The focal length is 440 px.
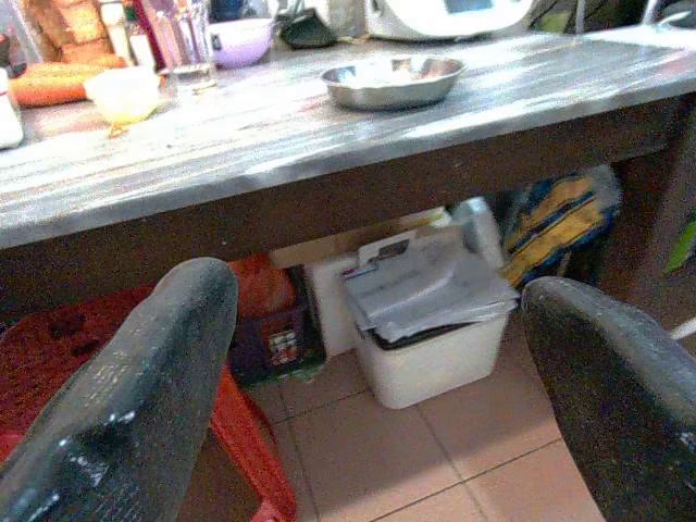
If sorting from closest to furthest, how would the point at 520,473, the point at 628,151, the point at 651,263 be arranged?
the point at 628,151 → the point at 651,263 → the point at 520,473

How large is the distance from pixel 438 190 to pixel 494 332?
58.7 cm

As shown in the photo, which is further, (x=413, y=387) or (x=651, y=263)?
(x=413, y=387)

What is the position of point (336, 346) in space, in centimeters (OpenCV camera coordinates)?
(-4.0, 21.8, 111.2)

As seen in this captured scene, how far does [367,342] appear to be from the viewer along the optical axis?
2.884ft

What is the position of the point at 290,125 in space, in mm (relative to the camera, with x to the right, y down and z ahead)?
(-60, -131, 429)

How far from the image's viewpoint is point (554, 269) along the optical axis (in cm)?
104.4

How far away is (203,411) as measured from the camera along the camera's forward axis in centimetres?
8.1

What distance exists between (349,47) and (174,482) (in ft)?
2.892

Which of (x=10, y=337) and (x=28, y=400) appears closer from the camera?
(x=28, y=400)

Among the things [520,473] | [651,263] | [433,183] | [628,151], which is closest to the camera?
[433,183]

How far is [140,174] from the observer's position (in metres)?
0.353

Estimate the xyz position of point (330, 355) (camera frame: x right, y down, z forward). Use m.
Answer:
(-0.057, 0.242, 1.123)

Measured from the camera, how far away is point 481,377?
1033mm

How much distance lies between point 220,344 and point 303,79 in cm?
58.4

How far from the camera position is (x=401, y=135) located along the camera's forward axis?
37.3 cm

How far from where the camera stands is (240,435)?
0.623 meters

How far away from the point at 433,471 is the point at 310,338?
418mm

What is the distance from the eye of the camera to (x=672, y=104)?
502mm

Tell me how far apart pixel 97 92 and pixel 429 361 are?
740 millimetres

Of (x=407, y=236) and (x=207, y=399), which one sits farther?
(x=407, y=236)

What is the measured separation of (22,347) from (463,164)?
0.586 m

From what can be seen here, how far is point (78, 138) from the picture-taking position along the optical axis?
0.464 metres
